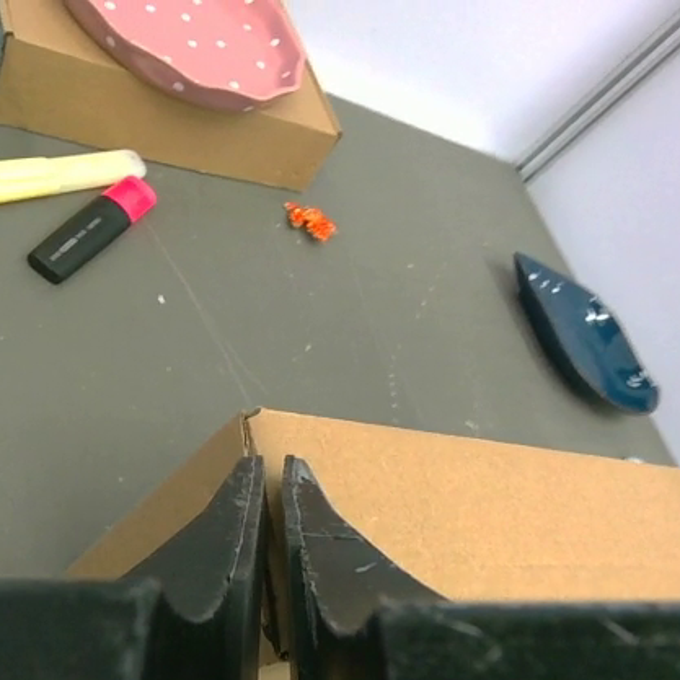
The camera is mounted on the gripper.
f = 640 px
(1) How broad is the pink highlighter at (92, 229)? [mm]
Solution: around 25 millimeters
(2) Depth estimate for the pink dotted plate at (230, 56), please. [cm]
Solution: around 46 centimeters
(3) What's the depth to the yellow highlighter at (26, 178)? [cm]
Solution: around 38 centimeters
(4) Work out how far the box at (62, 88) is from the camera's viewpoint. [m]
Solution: around 0.40 meters
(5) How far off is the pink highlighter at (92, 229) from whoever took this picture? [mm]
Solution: around 387 millimeters
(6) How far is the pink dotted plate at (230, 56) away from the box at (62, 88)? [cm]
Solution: around 13 centimeters
